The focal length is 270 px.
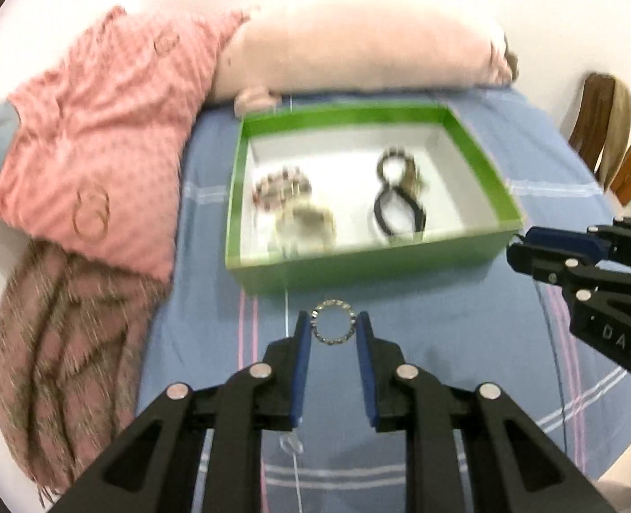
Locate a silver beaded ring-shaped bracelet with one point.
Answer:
(333, 342)

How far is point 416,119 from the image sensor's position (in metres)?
0.32

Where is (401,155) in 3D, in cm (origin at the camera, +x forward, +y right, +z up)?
(34.6, 11.7, 13.8)

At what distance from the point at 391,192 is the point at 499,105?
43.2 centimetres

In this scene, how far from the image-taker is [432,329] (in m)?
0.24

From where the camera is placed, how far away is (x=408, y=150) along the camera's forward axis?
0.36 metres

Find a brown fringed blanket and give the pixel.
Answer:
(64, 345)

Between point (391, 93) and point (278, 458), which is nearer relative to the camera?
point (278, 458)

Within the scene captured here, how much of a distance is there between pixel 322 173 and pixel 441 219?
160 millimetres

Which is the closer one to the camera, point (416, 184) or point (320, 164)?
point (416, 184)

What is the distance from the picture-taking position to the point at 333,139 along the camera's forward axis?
342 millimetres

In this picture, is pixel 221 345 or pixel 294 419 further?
pixel 221 345

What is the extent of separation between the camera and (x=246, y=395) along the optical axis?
69 mm

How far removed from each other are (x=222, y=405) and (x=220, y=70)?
0.52 meters

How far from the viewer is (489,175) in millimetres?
249

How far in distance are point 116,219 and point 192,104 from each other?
0.845ft

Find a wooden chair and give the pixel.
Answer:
(599, 118)

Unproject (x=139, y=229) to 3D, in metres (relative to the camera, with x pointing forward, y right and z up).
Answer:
(0.239, -0.181, 0.027)

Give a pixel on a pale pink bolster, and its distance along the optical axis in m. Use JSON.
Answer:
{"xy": [367, 47], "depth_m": 0.356}

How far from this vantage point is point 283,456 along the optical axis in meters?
0.19

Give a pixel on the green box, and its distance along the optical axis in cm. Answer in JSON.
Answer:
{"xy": [363, 267], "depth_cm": 23.5}

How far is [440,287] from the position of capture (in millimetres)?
259
